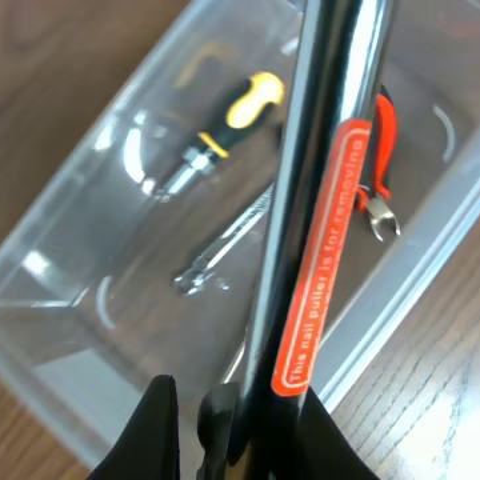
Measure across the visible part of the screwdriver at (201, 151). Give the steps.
Real size: about 12.3 cm
Opposite edges: (159, 194), (276, 77)
Size in the image = sqrt((276 - 159)^2 + (194 - 77)^2) = 165 px
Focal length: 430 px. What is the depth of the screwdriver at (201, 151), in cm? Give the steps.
Distance = focal length * real size / size in the image = 430 * 12.3 / 165 = 32.1 cm
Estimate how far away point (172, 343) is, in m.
0.315
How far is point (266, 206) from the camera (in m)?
0.319
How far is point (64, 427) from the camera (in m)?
0.215
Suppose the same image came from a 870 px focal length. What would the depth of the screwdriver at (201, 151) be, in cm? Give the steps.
Distance = focal length * real size / size in the image = 870 * 12.3 / 165 = 64.9 cm
